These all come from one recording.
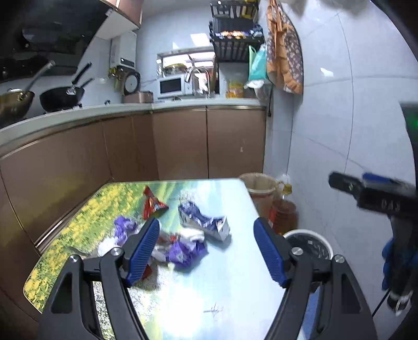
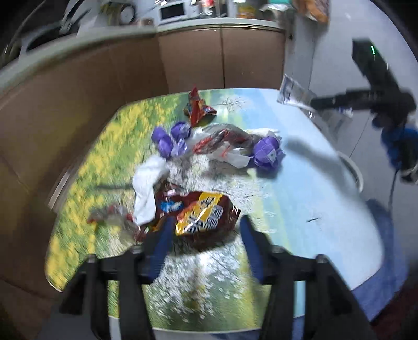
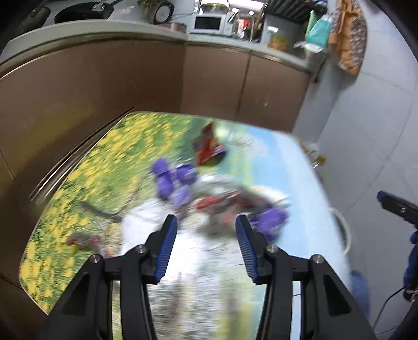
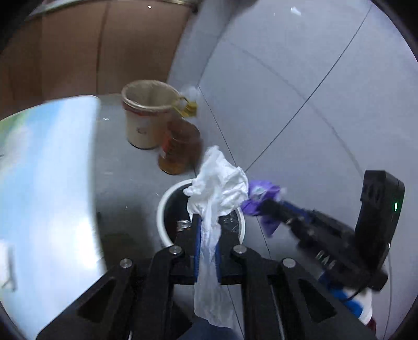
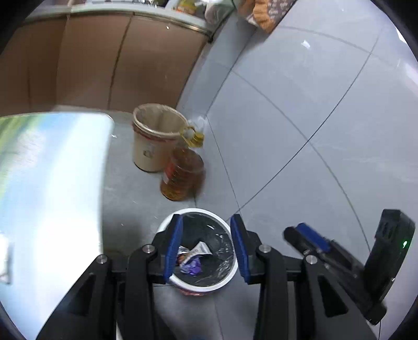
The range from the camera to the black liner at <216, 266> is 45 cm.
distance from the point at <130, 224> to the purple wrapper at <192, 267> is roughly 32 cm
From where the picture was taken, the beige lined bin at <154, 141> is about 65 cm away.
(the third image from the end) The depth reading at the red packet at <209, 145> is 31 cm.
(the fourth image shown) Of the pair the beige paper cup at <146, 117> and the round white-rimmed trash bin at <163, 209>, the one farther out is the beige paper cup.
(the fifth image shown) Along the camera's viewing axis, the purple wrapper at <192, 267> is 48 cm out.
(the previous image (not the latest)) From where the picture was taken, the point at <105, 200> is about 56 cm away.
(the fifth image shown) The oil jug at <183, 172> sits 64 cm from the camera.
